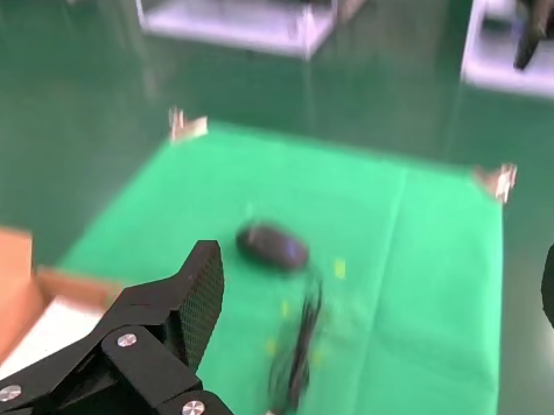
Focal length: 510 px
Prompt: How far back from the lens is the surface at (267, 391)?
Response: 54cm

Prompt: Which is nearer in depth, the surface at (321, 361) or the surface at (21, 407)?
Response: The surface at (21, 407)

Prompt: Could you estimate how far the surface at (454, 205) is from the camera?
Response: 73cm

